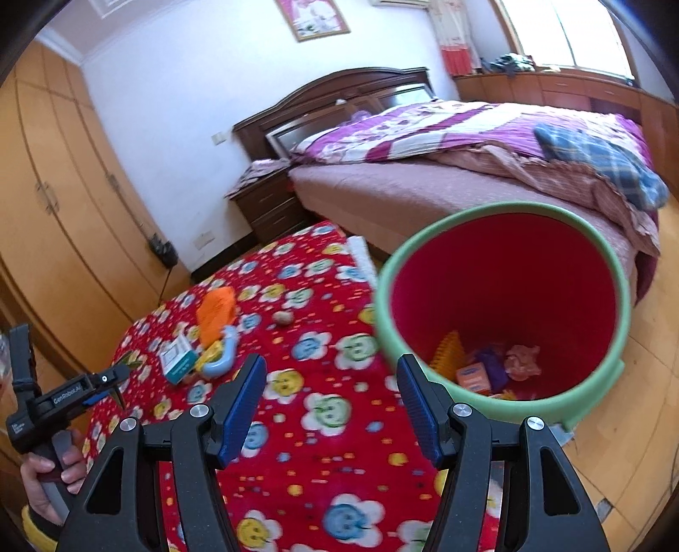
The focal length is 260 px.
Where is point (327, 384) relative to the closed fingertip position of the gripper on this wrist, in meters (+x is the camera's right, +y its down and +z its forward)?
(-0.006, 0.040, 0.075)

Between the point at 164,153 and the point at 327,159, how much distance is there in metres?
1.282

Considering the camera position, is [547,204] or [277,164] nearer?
[547,204]

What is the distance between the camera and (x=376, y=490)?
12.4cm

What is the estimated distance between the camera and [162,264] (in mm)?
1448

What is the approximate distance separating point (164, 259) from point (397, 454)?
1.783 meters

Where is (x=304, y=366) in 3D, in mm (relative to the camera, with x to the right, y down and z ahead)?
(-26, 67, 226)

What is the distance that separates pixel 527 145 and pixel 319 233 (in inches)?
24.51

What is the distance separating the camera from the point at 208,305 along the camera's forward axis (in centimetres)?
33.4

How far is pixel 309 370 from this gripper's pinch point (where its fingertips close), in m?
0.100

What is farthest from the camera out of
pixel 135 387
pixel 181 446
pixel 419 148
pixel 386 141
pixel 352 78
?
pixel 352 78

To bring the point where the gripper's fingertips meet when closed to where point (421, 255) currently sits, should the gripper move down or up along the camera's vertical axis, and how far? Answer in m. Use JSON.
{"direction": "up", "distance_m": 0.075}

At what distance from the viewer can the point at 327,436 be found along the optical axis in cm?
16.9

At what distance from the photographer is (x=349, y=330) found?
233mm

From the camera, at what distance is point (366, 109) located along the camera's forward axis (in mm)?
1887

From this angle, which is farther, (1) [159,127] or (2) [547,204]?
(1) [159,127]

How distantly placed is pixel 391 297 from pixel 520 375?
0.267 meters

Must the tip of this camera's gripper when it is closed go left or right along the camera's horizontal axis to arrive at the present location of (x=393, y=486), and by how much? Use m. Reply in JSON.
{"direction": "right", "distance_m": 0.035}

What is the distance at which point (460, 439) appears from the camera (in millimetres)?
64

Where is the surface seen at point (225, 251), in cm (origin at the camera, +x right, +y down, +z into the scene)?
(-90.0, -32.4, 203.7)

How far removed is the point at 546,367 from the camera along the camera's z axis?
279mm

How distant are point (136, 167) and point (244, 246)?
3.822ft

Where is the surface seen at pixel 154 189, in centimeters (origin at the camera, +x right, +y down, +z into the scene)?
(-138.4, -78.0, 157.0)

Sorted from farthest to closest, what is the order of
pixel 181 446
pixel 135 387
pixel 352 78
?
1. pixel 352 78
2. pixel 135 387
3. pixel 181 446

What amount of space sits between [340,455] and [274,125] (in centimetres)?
217.4

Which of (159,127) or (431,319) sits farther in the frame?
(159,127)

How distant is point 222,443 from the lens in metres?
0.064
